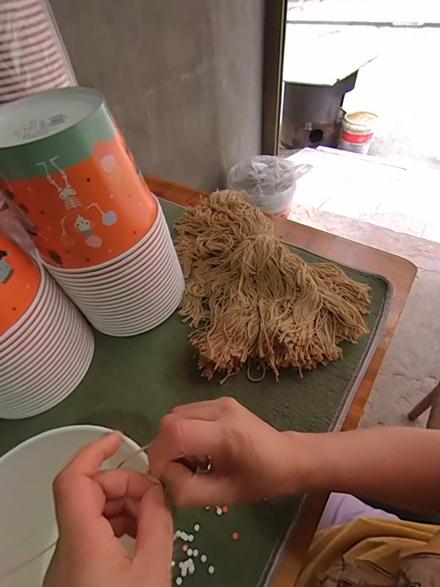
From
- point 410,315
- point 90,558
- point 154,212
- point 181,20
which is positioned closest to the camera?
point 90,558

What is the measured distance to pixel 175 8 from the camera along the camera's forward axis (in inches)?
35.12

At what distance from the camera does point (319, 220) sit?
5.557 ft

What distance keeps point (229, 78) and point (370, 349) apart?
49.05 inches

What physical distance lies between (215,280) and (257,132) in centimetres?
135.8

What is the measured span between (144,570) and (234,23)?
150.0cm

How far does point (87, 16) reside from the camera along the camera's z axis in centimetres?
75.3

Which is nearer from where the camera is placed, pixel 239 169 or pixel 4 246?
pixel 4 246

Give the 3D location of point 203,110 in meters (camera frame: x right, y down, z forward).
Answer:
(-0.063, -0.706, 1.178)

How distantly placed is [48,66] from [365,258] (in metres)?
0.547

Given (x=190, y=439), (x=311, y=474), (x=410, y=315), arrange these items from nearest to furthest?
1. (x=190, y=439)
2. (x=311, y=474)
3. (x=410, y=315)

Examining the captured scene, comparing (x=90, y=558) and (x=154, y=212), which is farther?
(x=154, y=212)

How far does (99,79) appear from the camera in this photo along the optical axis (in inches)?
33.44

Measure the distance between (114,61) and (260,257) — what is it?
78.5cm

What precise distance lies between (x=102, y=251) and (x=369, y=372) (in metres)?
0.368

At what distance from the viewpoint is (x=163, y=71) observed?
93.6 centimetres

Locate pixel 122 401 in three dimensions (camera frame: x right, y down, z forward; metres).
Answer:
(-0.128, 0.142, 0.403)

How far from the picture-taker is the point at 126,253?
14.00 inches

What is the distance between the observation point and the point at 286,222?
1.972 feet

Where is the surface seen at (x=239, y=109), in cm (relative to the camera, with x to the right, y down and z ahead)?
(8.9, -82.6, 137.1)

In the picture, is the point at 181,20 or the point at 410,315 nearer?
the point at 181,20

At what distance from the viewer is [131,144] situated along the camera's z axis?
1014mm

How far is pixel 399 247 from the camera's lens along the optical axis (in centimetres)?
154.1
